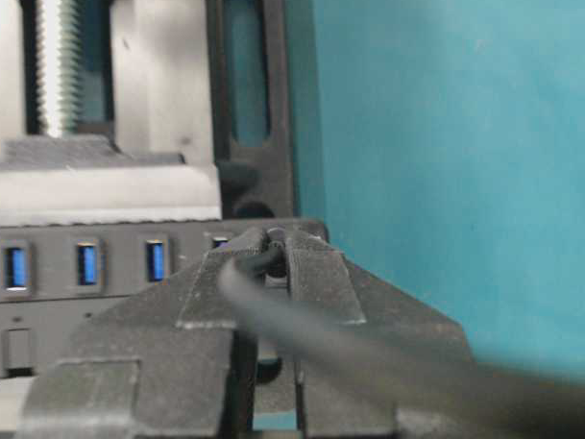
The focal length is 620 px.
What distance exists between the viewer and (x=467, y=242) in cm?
26.8

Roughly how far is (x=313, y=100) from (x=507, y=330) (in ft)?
0.423

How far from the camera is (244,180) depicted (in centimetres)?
24.3

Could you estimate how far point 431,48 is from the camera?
27.1 centimetres

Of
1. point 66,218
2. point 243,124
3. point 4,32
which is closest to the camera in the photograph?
point 66,218

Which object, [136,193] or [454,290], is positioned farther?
[454,290]

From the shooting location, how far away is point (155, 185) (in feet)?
0.644

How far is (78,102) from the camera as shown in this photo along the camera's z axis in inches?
8.24

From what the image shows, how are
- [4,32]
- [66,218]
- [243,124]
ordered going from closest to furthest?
[66,218] < [4,32] < [243,124]

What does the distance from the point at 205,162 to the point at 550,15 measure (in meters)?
0.172

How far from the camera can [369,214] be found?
0.263m

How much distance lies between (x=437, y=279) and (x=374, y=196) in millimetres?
44

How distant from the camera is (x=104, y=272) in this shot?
0.191 m

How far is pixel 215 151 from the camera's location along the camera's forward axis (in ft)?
0.748

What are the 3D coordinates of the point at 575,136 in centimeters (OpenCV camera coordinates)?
(12.6, -3.7, 27.8)

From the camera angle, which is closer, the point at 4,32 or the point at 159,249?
the point at 159,249

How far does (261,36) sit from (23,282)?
13.8cm

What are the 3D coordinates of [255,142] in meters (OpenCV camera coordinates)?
(-0.015, -0.032, 0.258)

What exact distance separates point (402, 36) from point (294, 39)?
0.154ft

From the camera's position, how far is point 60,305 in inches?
7.43

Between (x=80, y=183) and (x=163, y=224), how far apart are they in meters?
0.028

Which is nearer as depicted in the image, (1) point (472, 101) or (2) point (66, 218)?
(2) point (66, 218)

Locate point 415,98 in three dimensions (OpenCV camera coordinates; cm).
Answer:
(5.3, -5.2, 26.9)
